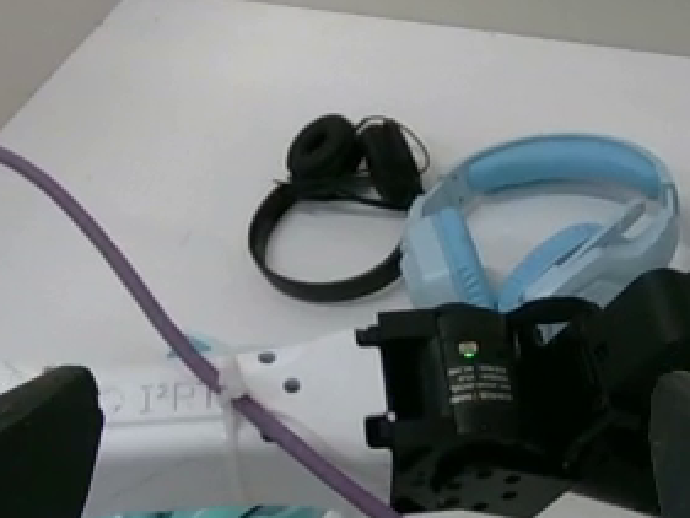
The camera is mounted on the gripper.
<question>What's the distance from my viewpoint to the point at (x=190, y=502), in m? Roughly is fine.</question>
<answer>0.38 m</answer>
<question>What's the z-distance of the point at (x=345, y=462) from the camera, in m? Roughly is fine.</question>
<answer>0.37 m</answer>
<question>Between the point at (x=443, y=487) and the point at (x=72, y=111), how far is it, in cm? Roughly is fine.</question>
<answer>77 cm</answer>
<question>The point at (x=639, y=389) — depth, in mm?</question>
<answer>361 mm</answer>
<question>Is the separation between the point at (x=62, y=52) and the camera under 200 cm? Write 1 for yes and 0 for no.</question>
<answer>1</answer>
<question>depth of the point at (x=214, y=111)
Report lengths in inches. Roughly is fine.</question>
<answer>38 in</answer>
